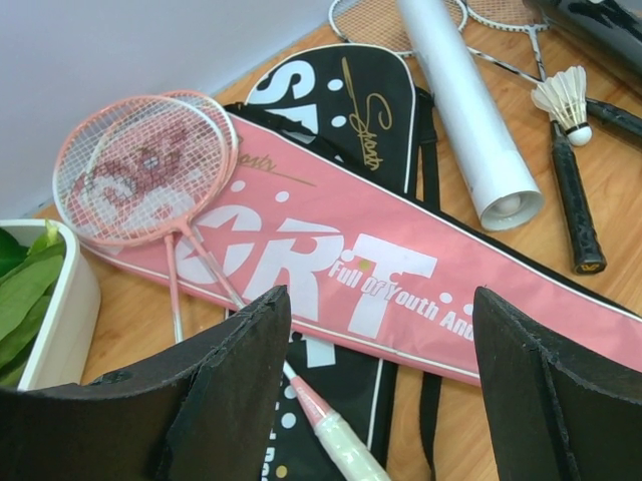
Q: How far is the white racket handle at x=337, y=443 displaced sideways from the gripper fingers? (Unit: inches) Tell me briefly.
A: 1.4 in left to line up with the white racket handle at x=337, y=443.
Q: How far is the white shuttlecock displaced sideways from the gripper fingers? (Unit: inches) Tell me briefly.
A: 8.0 in right to line up with the white shuttlecock.
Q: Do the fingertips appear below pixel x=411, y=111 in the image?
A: Yes.
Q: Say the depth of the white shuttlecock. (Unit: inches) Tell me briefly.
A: 19.7 in from the camera.
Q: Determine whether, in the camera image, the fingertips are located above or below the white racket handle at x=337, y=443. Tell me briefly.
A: The fingertips appear above the white racket handle at x=337, y=443 in the camera image.
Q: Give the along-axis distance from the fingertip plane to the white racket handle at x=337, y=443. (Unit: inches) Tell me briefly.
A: The white racket handle at x=337, y=443: 0.4 in.
